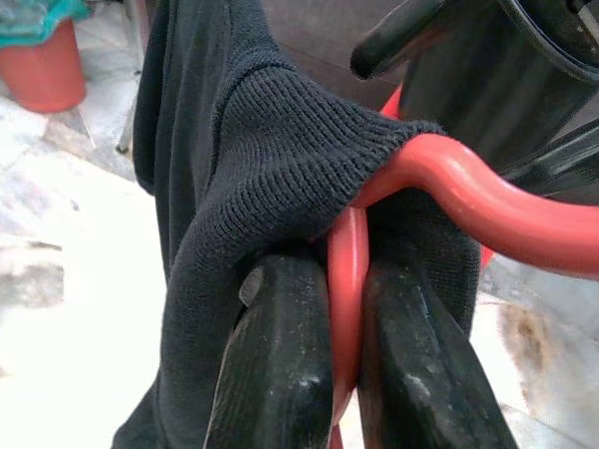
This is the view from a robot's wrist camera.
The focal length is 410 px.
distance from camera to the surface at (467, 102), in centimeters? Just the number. 55.5
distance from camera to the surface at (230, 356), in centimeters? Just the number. 6.0
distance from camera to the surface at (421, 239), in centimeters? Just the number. 8.4
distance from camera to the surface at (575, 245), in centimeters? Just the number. 5.4
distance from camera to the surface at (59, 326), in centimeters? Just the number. 82.2
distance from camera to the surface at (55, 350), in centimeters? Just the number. 79.3
